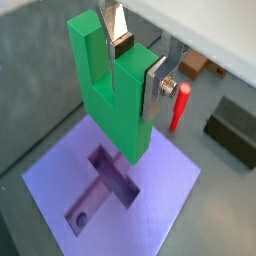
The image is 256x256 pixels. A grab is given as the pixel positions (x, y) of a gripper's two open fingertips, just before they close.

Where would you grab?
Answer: [[171, 98], [190, 107]]

